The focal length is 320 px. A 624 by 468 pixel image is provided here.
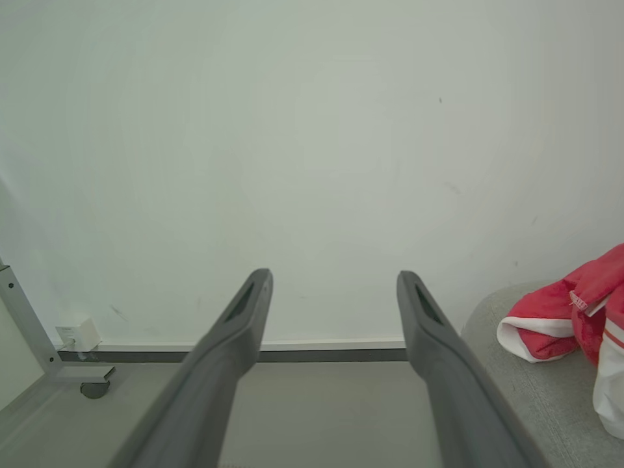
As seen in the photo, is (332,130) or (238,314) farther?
(332,130)

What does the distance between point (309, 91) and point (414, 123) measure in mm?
204

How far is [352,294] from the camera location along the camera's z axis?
734 millimetres

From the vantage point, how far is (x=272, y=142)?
25.93 inches

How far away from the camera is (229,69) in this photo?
2.070 ft

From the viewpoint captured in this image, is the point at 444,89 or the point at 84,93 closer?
the point at 444,89

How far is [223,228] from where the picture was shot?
748 millimetres

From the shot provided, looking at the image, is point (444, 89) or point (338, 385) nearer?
point (444, 89)

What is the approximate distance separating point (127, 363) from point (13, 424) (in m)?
0.280

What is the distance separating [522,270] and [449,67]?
0.425m

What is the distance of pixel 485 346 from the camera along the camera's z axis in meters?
0.367

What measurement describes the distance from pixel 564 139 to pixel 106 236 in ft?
3.348

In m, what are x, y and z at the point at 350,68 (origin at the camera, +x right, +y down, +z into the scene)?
(0.069, -0.294, 0.583)

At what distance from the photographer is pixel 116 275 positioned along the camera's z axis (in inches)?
34.01

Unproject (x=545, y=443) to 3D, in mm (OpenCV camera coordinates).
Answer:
(194, 174, 230)

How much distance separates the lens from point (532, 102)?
531mm

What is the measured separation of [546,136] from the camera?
1.778ft

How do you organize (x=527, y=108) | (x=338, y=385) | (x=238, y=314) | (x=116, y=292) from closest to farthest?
1. (x=238, y=314)
2. (x=527, y=108)
3. (x=338, y=385)
4. (x=116, y=292)

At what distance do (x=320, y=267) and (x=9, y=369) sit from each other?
78.7 centimetres

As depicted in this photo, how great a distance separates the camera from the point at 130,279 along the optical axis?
2.816ft

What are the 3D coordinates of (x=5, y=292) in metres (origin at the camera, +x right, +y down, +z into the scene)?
(-0.723, 0.138, 0.770)

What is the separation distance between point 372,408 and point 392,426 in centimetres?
6.0

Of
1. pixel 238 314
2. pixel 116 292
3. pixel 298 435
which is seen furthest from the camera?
pixel 116 292
